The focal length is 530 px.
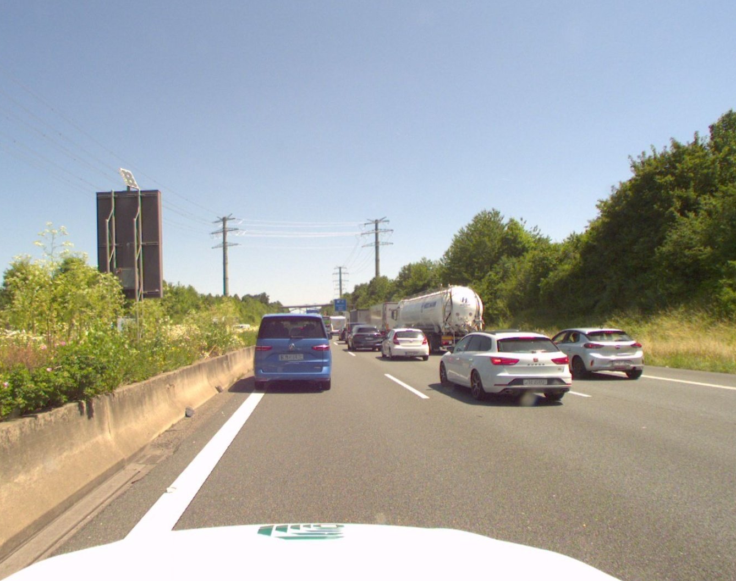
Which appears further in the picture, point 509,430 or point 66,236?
point 509,430

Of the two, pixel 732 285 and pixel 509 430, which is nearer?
pixel 509 430

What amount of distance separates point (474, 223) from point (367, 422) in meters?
64.8

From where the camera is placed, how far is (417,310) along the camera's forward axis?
35751mm

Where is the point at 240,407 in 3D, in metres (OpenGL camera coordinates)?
(-2.48, -2.20, -9.84)

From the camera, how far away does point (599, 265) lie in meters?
38.4

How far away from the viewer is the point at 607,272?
4047cm

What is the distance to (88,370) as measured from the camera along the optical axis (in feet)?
17.0

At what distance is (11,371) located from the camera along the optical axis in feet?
14.6

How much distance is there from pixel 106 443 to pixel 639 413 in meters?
8.51

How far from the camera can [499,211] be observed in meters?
67.9

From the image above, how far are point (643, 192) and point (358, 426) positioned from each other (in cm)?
3573

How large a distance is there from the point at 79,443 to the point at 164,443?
6.63 ft

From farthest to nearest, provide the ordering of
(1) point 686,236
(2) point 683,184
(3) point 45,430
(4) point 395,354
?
(2) point 683,184, (1) point 686,236, (4) point 395,354, (3) point 45,430

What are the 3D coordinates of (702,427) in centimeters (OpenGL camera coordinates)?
(477, -200, -844)

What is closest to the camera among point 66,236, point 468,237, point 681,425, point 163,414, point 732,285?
point 66,236

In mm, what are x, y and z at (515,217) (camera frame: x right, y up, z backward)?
(16847, 8362, -67163)

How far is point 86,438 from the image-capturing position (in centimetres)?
508

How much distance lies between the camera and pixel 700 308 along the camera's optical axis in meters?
29.4

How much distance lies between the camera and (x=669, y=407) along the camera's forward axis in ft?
34.1

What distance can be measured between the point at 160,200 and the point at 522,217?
6448cm

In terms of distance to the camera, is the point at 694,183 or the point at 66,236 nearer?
the point at 66,236

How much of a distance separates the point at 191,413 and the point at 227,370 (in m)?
5.72
